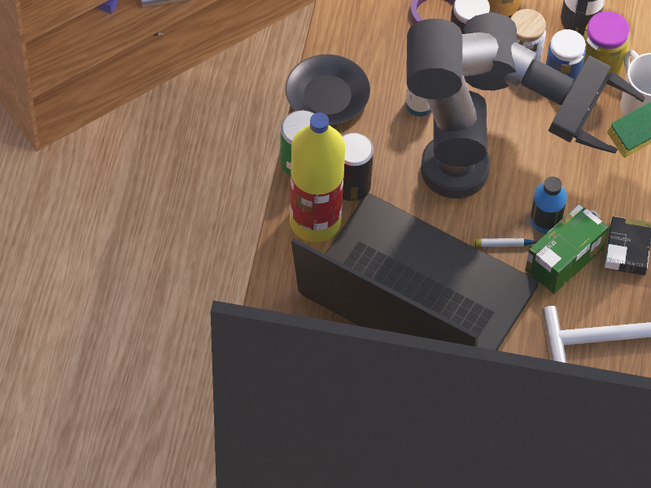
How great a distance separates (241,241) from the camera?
528.8cm

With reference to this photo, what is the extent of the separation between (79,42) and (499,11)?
1.237 metres

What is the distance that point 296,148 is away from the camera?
13.122ft

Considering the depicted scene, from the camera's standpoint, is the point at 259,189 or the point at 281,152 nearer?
the point at 281,152

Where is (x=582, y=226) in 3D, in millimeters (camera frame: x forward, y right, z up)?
(4139, 432, 29)

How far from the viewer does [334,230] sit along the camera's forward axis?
4.189 meters

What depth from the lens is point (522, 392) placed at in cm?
380.0

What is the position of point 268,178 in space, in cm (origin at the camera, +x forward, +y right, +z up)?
(537.2, -12.5, 14.3)

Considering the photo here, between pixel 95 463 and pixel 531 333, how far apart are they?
1248 millimetres

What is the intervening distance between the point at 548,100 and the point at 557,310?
0.436 metres

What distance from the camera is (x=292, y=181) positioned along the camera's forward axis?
4079 millimetres

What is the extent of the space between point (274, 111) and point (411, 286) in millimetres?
1395

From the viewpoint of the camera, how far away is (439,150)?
13.555ft

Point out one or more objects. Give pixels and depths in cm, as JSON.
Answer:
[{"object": "bottle", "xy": [316, 180], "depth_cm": 402.4}]

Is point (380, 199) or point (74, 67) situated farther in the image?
point (74, 67)

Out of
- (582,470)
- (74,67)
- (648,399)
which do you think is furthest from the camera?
(74,67)

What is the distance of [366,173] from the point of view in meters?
4.173

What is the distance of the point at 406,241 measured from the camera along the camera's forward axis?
418.6cm
